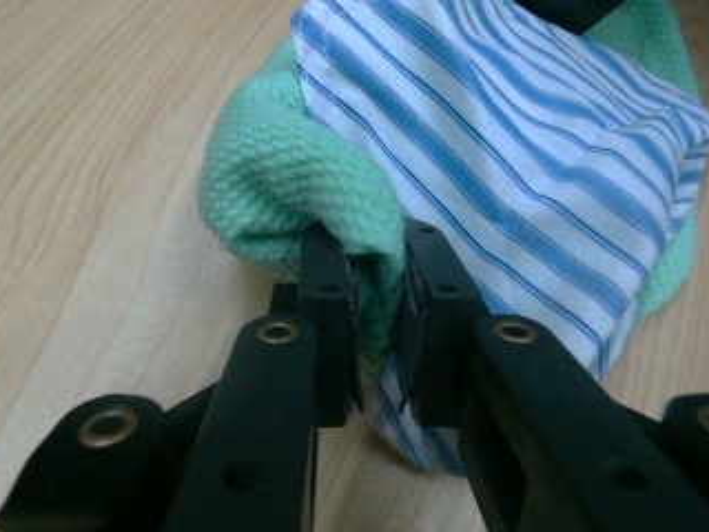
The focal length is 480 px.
Compute the depth of the surface at x=357, y=129 in camera coordinates.
1: 4 inches
2: 2 inches
1

does the camera sit more than 7 inches from the striped cloth at x=532, y=156
1: No
2: Yes
1

Using depth, how far is the surface at x=337, y=338 from the surface at x=681, y=411?
1: 2 inches
2: 3 inches
1

How far into the scene is the surface at x=173, y=85, counting from the camera?
1: 6 inches
2: 4 inches
1

Give the 3D distance separating the surface at x=652, y=324 and the striped cloth at x=532, y=156.
1: 4 inches
2: 2 inches
2

How far is the surface at x=337, y=45 from me, looking through this camera?
1: 8 inches
2: 4 inches
2

Can you tell how far the surface at x=399, y=260 is from the camera?
1: 2 inches
2: 4 inches
2

Depth of the surface at x=337, y=338 from the viewer, in inches? A rough figure will do.
3 inches

